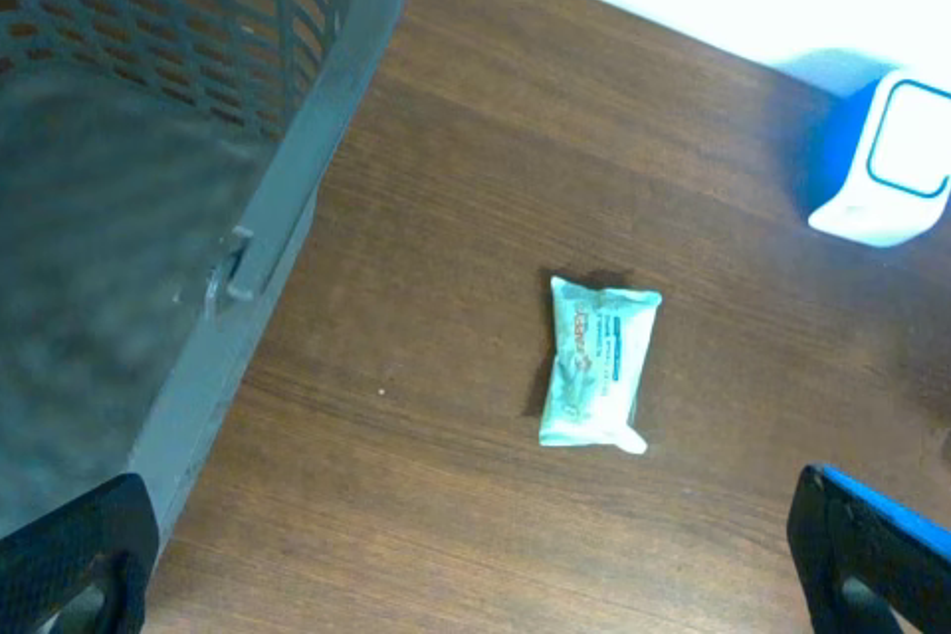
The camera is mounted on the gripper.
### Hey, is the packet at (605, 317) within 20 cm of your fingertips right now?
No.

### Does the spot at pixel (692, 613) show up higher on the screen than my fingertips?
No.

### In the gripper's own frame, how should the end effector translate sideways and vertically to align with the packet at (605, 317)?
9.7 cm to the right, 17.0 cm down.

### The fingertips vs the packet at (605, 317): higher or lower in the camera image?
Lower.

